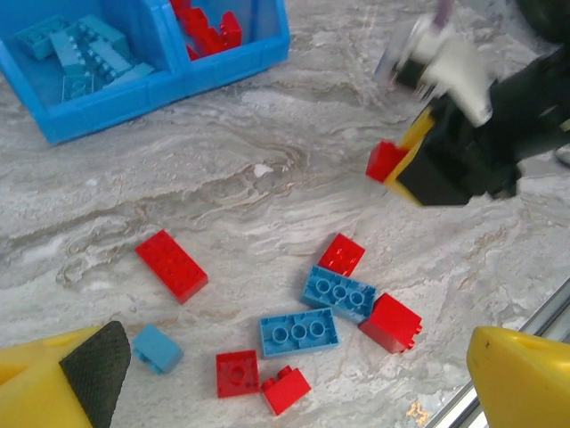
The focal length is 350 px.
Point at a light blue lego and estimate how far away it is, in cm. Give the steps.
Pixel: (157, 351)
Edge pixels: (145, 363), (167, 337)
Apparent span = √((167 − 145)² + (363 − 337)²) = 34 px
Real span ≈ 2.6 cm
Distance = focal length × real span / apparent span = 350 × 2.6 / 34 = 26.8 cm
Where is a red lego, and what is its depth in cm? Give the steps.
Pixel: (161, 253)
Edge pixels: (149, 239), (196, 292)
Apparent span = √((196 − 149)² + (292 − 239)²) = 71 px
Real span ≈ 6.5 cm
Distance = focal length × real span / apparent span = 350 × 6.5 / 71 = 32.0 cm
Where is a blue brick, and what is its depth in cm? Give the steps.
Pixel: (304, 332)
Edge pixels: (261, 338), (334, 327)
Apparent span = √((334 − 261)² + (338 − 327)²) = 74 px
Real span ≈ 6.3 cm
Distance = focal length × real span / apparent span = 350 × 6.3 / 74 = 29.8 cm
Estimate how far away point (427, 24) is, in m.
0.228
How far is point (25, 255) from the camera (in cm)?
31.3
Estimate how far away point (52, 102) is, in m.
0.404
